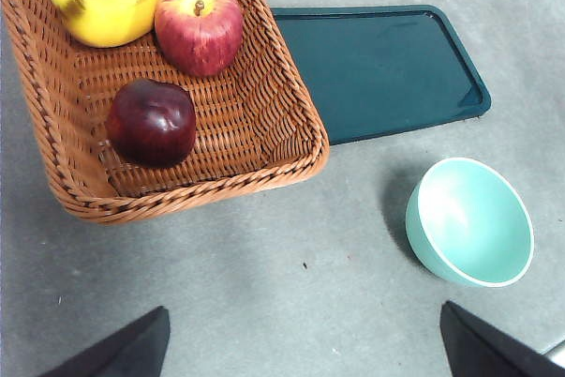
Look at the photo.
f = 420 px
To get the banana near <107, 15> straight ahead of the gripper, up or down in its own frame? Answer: To aim directly at the banana near <107, 15>, the end effector must shift, in its own frame, up.
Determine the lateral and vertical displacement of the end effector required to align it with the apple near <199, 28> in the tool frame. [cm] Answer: In the tool frame, pointing the fingers straight at the apple near <199, 28> calls for a shift of 8.3 centimetres to the left and 8.9 centimetres up.
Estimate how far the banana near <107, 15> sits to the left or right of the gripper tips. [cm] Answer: It comes to 14.8 centimetres to the left.
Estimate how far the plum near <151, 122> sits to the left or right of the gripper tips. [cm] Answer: It comes to 10.6 centimetres to the left.
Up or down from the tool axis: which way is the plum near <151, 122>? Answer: In the tool frame, pointing straight at the plum near <151, 122> requires the gripper to move up.
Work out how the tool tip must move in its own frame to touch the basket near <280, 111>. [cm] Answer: Shift 2.3 centimetres to the left, 2.6 centimetres up and 26.4 centimetres forward.
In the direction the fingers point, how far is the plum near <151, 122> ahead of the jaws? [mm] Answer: The plum near <151, 122>: 186 millimetres.
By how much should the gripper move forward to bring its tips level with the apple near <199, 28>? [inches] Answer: Something like 9.8 inches.
